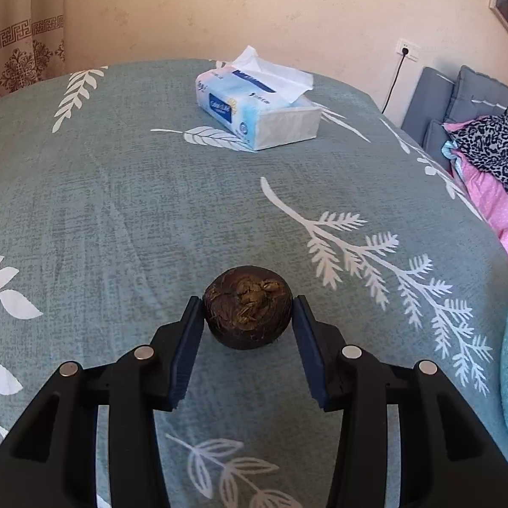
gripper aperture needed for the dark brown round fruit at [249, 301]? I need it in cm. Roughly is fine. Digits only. 4
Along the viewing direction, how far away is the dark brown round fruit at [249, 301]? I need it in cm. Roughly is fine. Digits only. 11
